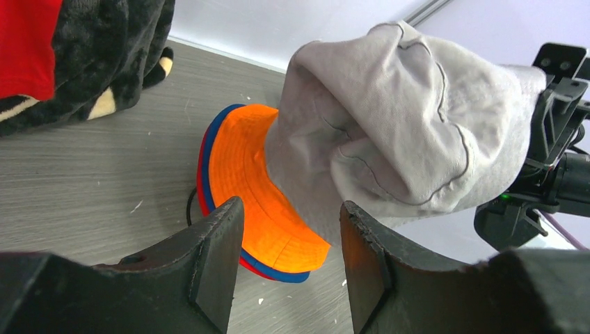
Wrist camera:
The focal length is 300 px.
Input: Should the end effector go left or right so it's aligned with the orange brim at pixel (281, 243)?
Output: Left
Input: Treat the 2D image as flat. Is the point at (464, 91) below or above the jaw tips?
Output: Above
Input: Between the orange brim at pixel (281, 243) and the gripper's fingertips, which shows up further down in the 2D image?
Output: The orange brim at pixel (281, 243)
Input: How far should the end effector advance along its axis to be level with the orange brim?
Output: 0.077 metres
